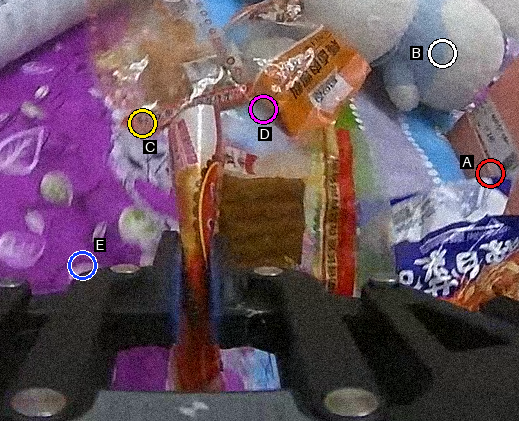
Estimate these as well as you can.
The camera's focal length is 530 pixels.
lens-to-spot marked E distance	21.0 cm
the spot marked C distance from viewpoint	29.5 cm
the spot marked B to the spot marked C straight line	25.6 cm
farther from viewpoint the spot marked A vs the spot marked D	the spot marked A
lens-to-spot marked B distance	40.5 cm
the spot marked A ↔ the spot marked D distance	19.7 cm
